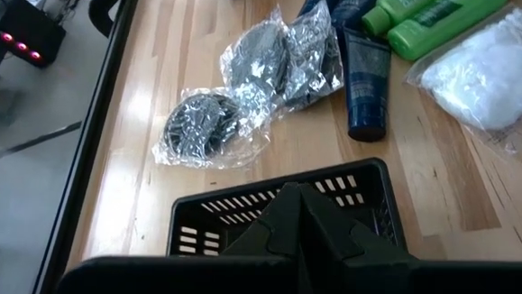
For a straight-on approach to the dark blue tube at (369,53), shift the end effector 0.070 m to the right and 0.049 m up.
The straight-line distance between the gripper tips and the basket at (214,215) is 0.142 m.
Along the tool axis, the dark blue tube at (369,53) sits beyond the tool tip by 0.159 m.
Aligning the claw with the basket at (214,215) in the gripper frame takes 0.057 m to the left and 0.074 m down.
